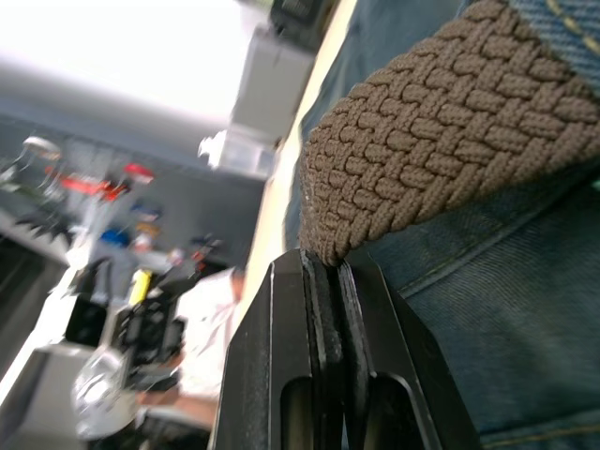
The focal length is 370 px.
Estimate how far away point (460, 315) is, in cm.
13.9
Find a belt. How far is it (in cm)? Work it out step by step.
Position in the image: (441, 140)
Edge pixels: (301, 177), (568, 66)
Apparent span = sqrt((568 - 301)^2 + (177 - 66)^2) = 289 px
Physical span ≈ 5.6 cm
Distance = focal length * physical span / apparent span = 370 * 5.6 / 289 = 7.2 cm
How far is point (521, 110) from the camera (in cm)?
6.1
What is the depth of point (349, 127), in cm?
8.0
